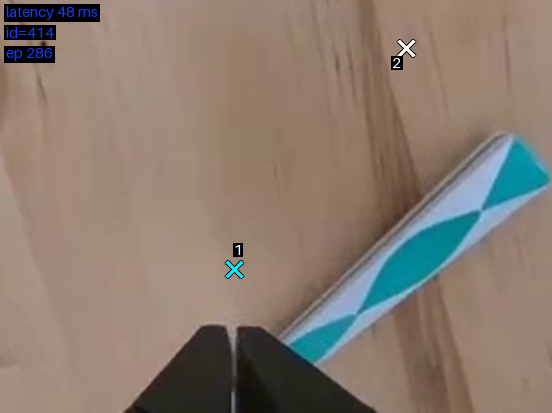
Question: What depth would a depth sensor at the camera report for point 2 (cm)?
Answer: The z-distance from the camera to point 2 is 15.6 cm.

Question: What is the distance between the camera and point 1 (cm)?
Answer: Point 1 has a depth from the camera of 16.5 cm.

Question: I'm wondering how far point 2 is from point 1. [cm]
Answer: The actual distance between point 1 and point 2 is close to 6.4 cm.

